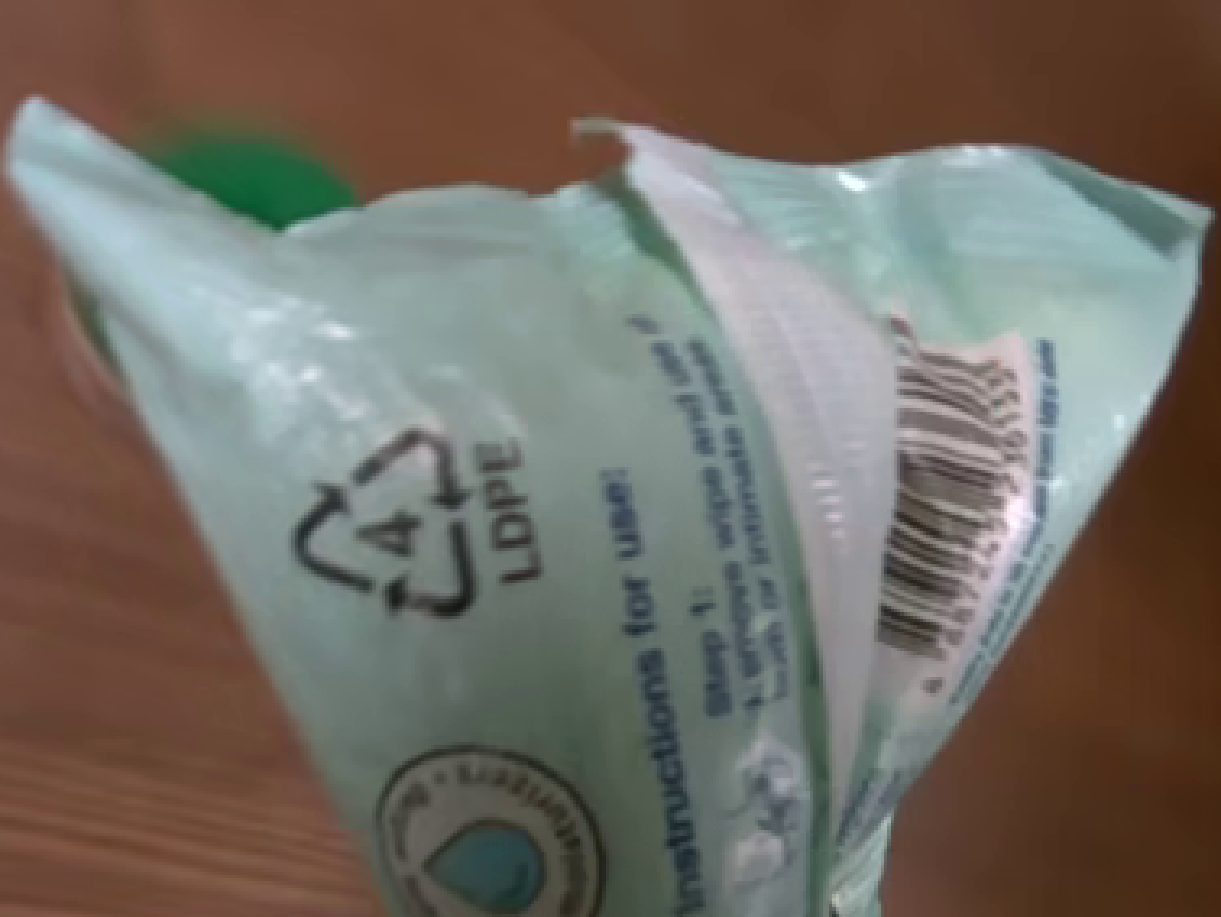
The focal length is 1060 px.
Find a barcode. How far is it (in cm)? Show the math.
Location: (960, 387)
Endpoints: (949, 650), (962, 352)
Size in pixels = sqrt((962 - 949)^2 + (650 - 352)^2) = 298 px
Physical size: about 2.8 cm
Distance from the camera = focal length * physical size / size in pixels = 1060 * 2.8 / 298 = 10.0 cm
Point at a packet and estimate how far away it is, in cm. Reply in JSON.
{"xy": [642, 442], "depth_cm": 7.8}
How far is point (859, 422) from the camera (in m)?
0.087
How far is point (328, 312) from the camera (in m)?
0.080
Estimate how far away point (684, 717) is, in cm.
7.7
